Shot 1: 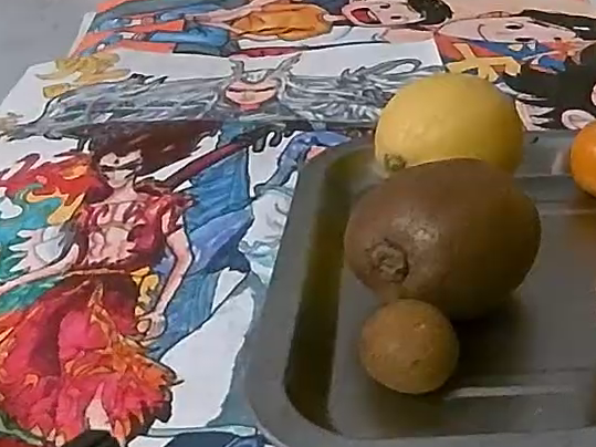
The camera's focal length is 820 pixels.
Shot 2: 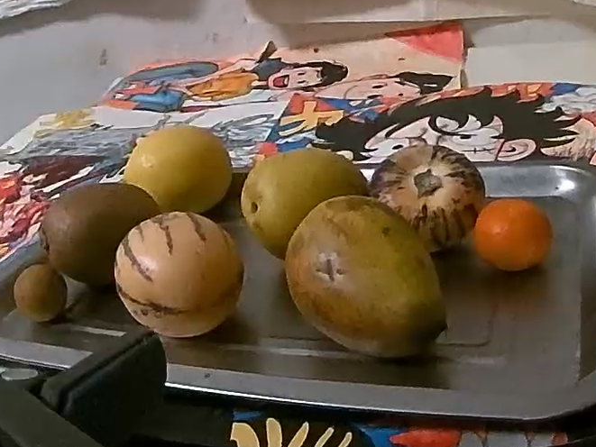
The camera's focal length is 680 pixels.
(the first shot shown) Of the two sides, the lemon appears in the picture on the right.
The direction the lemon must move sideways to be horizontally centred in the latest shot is right.
